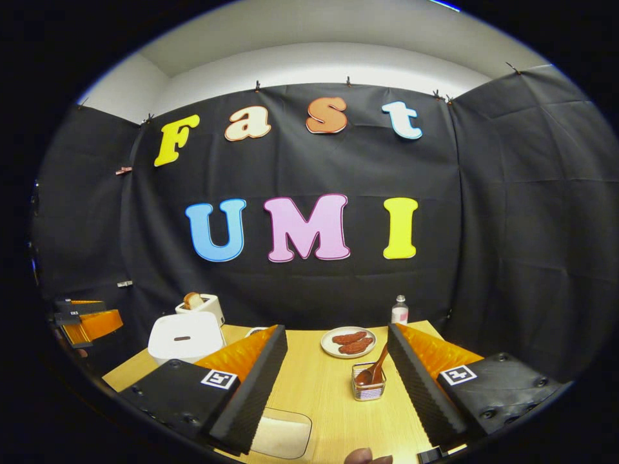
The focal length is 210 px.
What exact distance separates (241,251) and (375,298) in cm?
64.1

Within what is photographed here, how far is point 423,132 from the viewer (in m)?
0.813

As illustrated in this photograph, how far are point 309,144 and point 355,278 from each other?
69.9cm

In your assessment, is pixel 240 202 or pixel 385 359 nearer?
pixel 385 359

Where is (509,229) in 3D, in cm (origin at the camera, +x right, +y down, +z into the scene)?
(81.1, -2.2, 53.9)

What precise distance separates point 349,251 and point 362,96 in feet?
2.978

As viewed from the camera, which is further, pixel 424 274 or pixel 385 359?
pixel 424 274

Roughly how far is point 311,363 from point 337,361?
87mm

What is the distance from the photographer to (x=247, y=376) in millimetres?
72

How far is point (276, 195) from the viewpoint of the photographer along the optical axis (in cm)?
85.8

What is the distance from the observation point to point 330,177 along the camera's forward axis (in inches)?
33.17

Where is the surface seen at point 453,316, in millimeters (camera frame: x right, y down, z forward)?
(728, 500, 781)

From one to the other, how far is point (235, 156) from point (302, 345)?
946 mm

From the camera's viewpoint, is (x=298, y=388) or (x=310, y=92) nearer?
(x=298, y=388)

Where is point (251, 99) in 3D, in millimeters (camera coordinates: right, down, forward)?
(-337, -797, 848)

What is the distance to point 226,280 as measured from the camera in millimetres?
885

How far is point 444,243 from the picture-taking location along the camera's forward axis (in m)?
0.819

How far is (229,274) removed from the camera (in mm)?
884

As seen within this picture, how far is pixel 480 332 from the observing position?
602mm

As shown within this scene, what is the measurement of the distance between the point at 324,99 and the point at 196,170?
0.754 m

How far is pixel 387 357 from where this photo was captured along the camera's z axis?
1.648 feet
